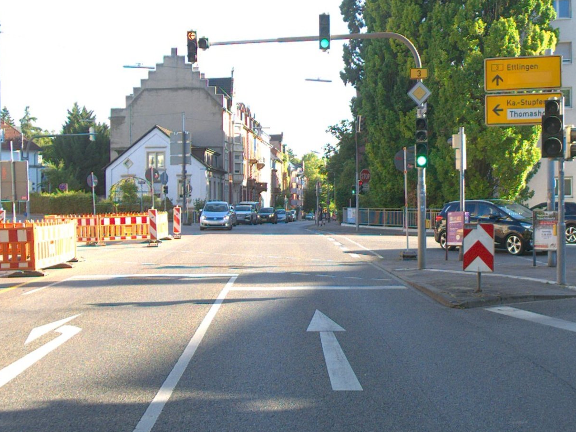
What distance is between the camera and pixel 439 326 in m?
9.79

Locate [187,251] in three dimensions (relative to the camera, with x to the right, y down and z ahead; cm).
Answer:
(-325, 110, 2529)

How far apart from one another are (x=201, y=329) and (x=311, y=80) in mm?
35634

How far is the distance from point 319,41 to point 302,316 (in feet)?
32.1

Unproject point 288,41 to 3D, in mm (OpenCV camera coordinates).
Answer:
(23, -4267, 19722)

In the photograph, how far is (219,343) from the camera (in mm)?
8855

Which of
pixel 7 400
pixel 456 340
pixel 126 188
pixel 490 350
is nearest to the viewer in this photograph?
pixel 7 400

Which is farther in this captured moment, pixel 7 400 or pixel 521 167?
pixel 521 167

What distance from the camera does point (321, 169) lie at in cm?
7577

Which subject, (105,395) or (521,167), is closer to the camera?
(105,395)

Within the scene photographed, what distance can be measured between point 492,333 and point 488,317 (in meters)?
1.45

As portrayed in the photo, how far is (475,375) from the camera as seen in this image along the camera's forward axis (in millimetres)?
7170

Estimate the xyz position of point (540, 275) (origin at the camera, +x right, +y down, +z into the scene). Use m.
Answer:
(5.10, 1.16, 15.36)

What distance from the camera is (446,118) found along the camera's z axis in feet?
140

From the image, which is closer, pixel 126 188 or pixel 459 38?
pixel 459 38

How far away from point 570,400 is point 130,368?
13.2 ft

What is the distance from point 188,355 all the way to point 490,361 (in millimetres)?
3126

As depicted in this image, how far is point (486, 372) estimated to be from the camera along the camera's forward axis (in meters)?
7.19

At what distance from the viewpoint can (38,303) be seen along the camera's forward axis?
1279 cm

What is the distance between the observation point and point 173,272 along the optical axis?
17829 millimetres

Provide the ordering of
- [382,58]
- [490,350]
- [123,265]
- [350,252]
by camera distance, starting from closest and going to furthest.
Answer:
[490,350] < [123,265] < [350,252] < [382,58]

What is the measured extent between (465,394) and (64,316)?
6.50 meters

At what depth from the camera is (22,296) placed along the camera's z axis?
13.8 m
